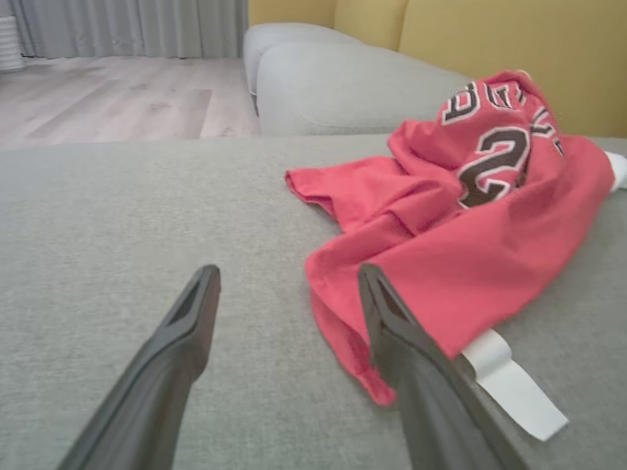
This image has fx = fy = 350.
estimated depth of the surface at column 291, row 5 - 2.493 metres
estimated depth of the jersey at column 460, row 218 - 0.212 metres
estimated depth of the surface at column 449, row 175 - 0.274 metres
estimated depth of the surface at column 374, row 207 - 0.233 metres
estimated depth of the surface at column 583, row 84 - 0.751 metres
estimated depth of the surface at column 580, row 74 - 0.758 metres
